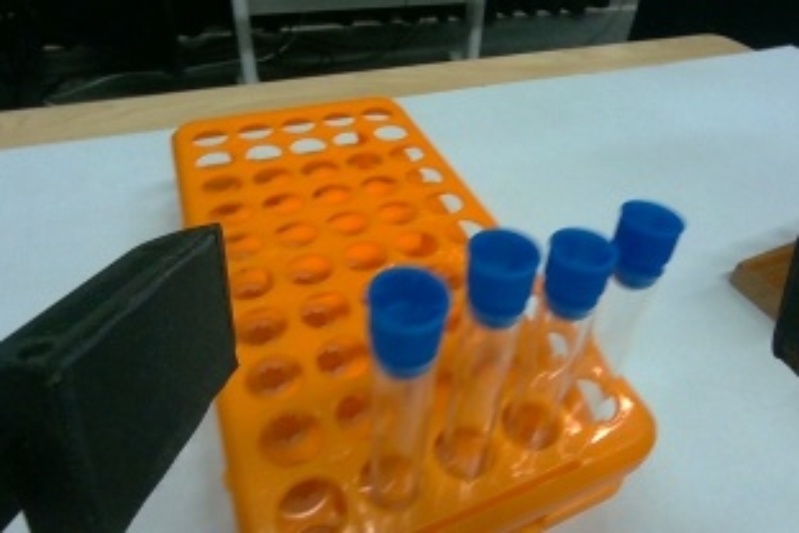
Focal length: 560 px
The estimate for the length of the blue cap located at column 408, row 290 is two centimetres.
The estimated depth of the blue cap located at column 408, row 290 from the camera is eleven centimetres.
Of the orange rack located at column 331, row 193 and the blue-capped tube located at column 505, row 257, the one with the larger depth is the orange rack.
